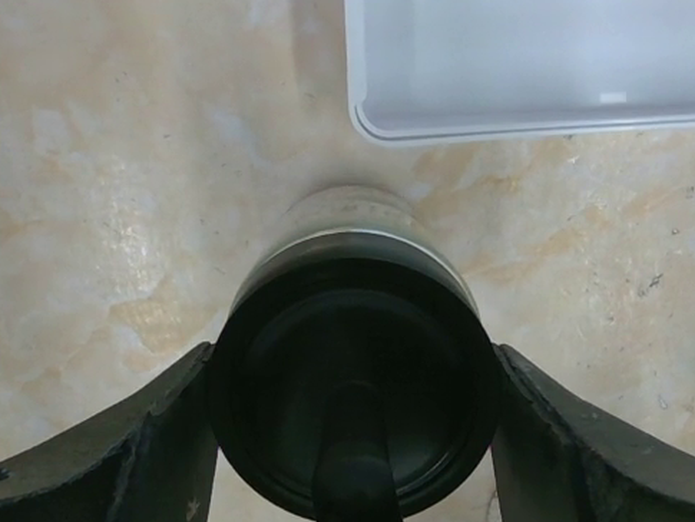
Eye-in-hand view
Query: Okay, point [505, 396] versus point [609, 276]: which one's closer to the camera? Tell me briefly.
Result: Point [505, 396], it seems.
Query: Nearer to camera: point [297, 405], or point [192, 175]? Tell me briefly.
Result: Going with point [297, 405].
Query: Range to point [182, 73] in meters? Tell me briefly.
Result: Maybe 0.220 meters.
